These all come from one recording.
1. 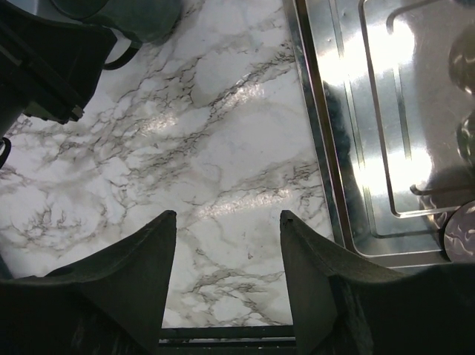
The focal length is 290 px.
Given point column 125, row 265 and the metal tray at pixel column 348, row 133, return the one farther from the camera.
The metal tray at pixel column 348, row 133.
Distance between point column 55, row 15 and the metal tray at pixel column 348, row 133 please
29.6 centimeters.
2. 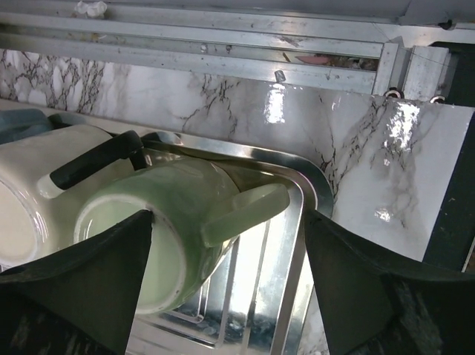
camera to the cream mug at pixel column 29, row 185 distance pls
16.4 centimeters.
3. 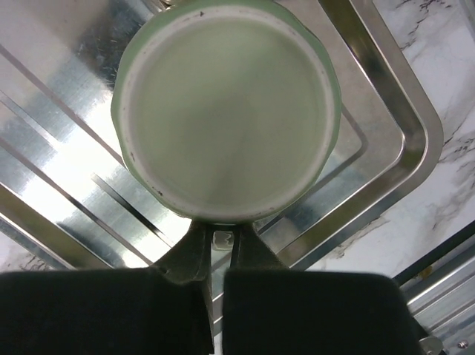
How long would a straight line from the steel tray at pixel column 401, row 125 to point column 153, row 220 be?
18.1 centimeters.
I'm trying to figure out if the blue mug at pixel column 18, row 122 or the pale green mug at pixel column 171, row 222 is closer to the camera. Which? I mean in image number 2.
The pale green mug.
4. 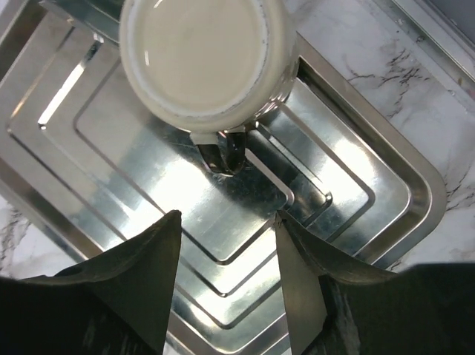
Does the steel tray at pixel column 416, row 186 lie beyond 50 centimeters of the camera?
Nope.
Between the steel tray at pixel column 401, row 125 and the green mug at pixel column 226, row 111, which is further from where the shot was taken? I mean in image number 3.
The steel tray.
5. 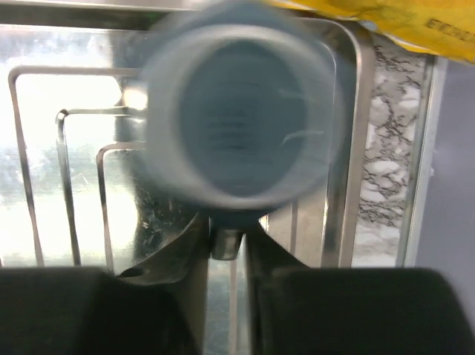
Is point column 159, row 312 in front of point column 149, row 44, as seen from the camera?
Yep.
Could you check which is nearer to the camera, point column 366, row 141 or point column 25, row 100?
Point column 25, row 100.
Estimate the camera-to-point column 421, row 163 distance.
22.1 centimeters.
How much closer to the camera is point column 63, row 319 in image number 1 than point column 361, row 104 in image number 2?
13.8 centimeters.
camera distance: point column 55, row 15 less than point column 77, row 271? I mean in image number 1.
Nope.
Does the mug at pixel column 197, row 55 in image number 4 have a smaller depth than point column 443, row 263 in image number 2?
Yep.
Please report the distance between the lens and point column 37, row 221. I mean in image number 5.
18.7 centimeters.
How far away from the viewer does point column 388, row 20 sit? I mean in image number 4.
21.6 centimeters.
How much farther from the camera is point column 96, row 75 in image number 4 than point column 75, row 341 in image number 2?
15.2 centimeters.
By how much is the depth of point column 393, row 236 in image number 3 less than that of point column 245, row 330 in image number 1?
18.3 centimeters.
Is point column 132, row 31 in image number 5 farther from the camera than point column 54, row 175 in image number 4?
Nope.
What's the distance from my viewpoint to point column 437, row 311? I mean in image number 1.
3.6 centimeters.
